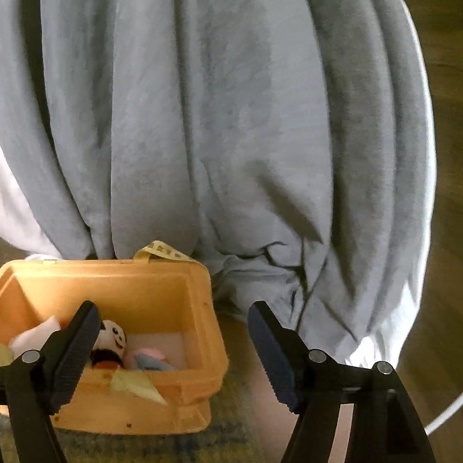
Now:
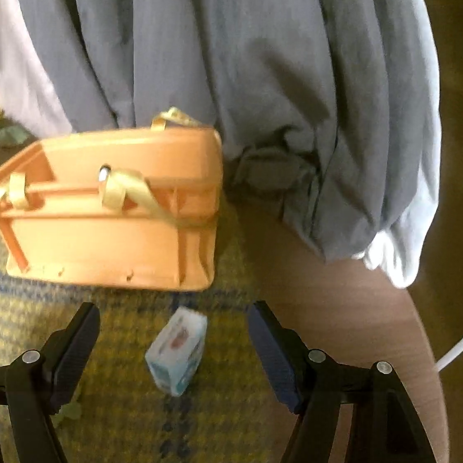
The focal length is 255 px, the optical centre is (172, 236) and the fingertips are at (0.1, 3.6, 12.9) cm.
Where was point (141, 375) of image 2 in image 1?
out of view
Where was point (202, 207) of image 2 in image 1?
[208, 391]
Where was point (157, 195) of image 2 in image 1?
[163, 392]
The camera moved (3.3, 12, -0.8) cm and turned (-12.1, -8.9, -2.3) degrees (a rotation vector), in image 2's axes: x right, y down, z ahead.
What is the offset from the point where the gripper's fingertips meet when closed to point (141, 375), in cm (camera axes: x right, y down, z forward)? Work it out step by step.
Same point in image 1: out of view, so can't triangulate
Depth ≈ 21.5 cm
Right of the camera ≈ -3.0 cm
Down from the camera ≈ 13.1 cm
From the fingertips = (right, down, depth) - fingertips = (-3.0, 13.1, 21.5) - (0.1, 3.6, 12.9) = (-3.1, 9.5, 8.6) cm
If I closed now, would that point be between the fingertips? no
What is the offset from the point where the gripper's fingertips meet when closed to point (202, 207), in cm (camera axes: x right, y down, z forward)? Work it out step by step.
Same point in image 1: (208, 391)
Lens distortion: too large to triangulate
Depth ≈ 22.0 cm
Right of the camera = (x - centre x) · depth / focal length = (202 - 172) · 22.0 / 255 = 2.6 cm
Down from the camera = (y - centre y) · depth / focal length = (207 - 236) · 22.0 / 255 = -2.5 cm
From the fingertips = (right, down, depth) - fingertips = (2.6, -2.5, 22.0) - (0.1, 3.6, 12.9) = (2.5, -6.1, 9.1) cm
If I closed now, would that point be between the fingertips? no
